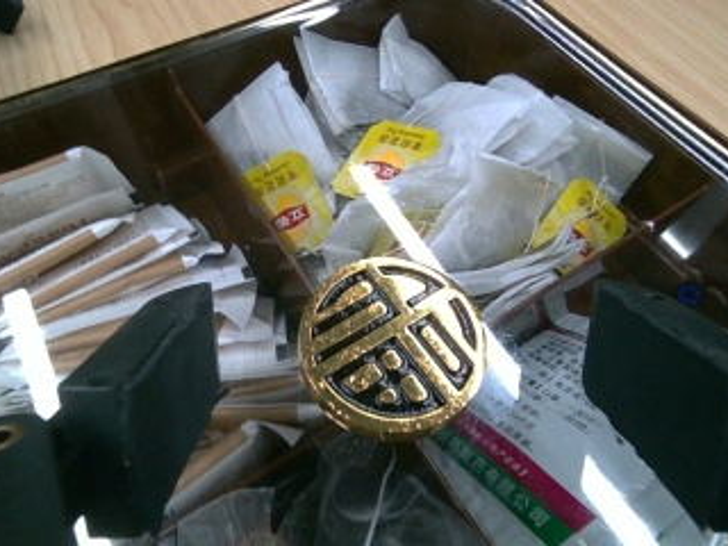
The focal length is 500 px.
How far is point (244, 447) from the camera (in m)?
0.10
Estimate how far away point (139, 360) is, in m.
0.07
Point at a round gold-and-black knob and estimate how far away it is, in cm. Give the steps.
Pixel: (394, 346)
Edge pixels: (335, 273), (447, 422)
Size in the image = sqrt((447 - 335)^2 + (422 - 273)^2) = 186 px
True size ≈ 3.3 cm
Depth = focal length * true size / size in the image = 500 * 3.3 / 186 = 8.9 cm
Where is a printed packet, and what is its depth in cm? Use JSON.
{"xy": [547, 456], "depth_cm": 12.1}
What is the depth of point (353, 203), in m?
0.13
